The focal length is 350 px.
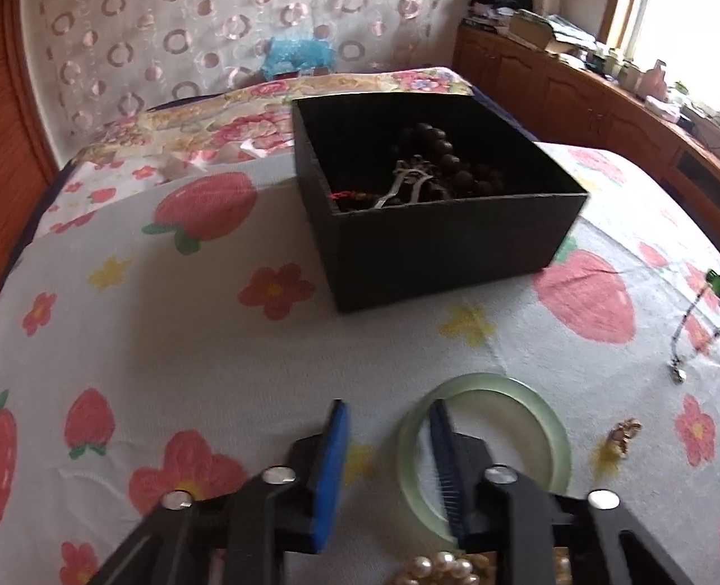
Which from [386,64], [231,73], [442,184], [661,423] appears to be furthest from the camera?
[386,64]

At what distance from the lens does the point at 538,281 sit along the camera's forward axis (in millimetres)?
176

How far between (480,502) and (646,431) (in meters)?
0.127

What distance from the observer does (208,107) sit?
3.283ft

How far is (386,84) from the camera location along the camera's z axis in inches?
44.08

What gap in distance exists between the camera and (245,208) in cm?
20.8

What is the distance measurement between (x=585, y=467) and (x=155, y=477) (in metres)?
0.181

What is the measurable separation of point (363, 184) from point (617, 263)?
7.24 inches

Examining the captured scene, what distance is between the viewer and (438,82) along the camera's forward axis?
1124 millimetres

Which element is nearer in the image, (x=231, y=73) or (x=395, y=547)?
(x=395, y=547)

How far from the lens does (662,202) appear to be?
0.267m

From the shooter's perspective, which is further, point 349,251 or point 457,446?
point 349,251

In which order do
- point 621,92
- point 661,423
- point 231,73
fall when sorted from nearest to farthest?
point 661,423 → point 621,92 → point 231,73

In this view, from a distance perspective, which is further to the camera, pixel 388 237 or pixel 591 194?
pixel 591 194

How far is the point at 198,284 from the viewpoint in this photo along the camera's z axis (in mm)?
168

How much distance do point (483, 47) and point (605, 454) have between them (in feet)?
7.023

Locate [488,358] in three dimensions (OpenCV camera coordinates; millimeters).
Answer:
(57, 29, 145)

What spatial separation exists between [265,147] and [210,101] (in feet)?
1.732

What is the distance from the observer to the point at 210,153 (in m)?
0.769

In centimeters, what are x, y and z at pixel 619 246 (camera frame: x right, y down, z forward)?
(19.3, -4.0, 20.4)

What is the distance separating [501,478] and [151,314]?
0.171 meters

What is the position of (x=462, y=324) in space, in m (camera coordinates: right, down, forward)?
(0.048, 0.015, 0.156)

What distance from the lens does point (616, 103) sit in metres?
0.933
